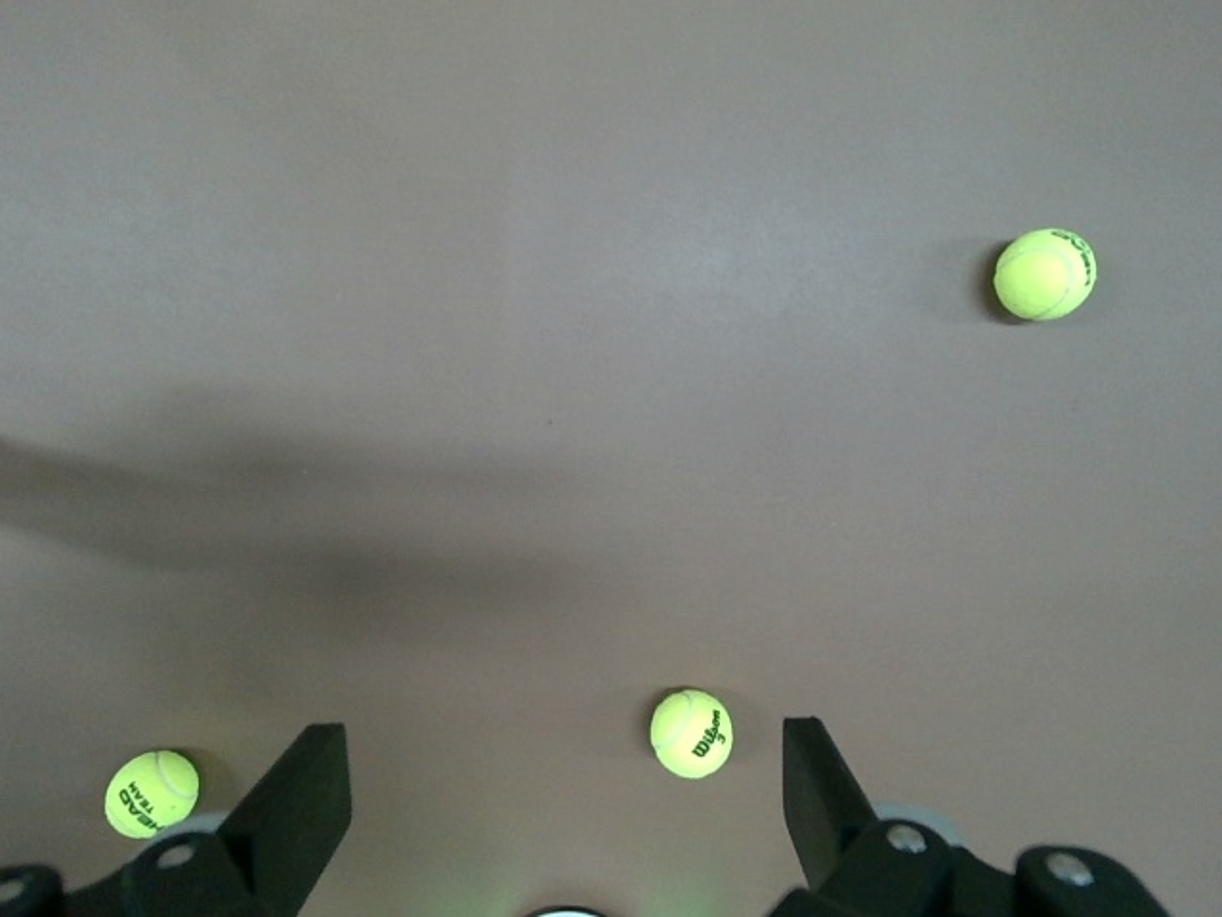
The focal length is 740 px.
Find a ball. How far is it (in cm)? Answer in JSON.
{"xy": [692, 736], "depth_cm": 59.0}
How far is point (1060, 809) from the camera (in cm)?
66.6
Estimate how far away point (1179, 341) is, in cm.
59.6
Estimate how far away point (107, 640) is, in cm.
64.0
